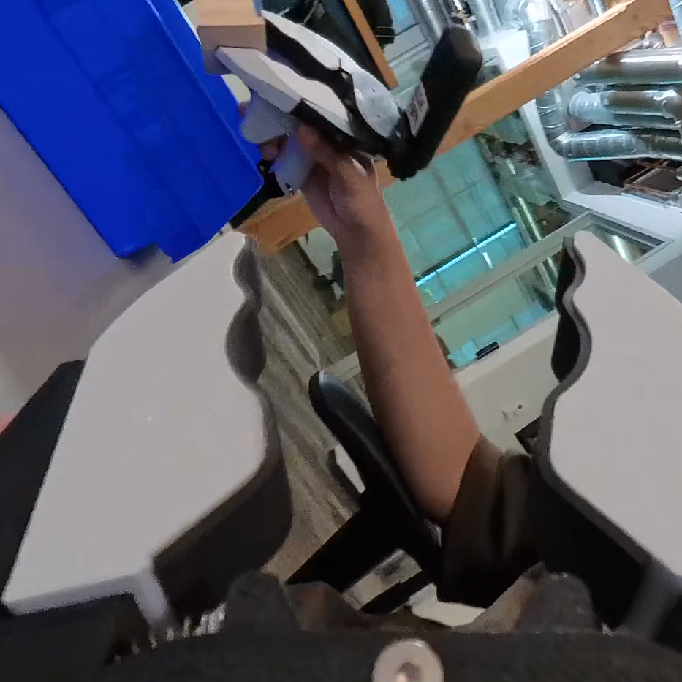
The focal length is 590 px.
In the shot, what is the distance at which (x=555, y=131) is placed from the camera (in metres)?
4.07

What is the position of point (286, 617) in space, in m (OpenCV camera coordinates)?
(-0.004, 0.026, 0.062)

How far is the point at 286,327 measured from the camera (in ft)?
14.42

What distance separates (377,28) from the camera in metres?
1.65

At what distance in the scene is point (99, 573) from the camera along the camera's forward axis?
0.07 meters

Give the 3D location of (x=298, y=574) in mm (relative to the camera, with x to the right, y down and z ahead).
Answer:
(-28, 185, 517)

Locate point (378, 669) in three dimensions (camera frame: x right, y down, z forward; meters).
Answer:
(0.004, 0.028, 0.055)

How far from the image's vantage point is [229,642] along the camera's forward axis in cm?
5.7

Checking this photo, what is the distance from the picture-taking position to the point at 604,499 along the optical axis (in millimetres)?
68

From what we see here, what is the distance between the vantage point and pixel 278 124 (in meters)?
0.40

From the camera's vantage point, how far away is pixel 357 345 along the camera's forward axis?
50.6 cm

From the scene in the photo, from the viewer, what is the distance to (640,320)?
0.301ft
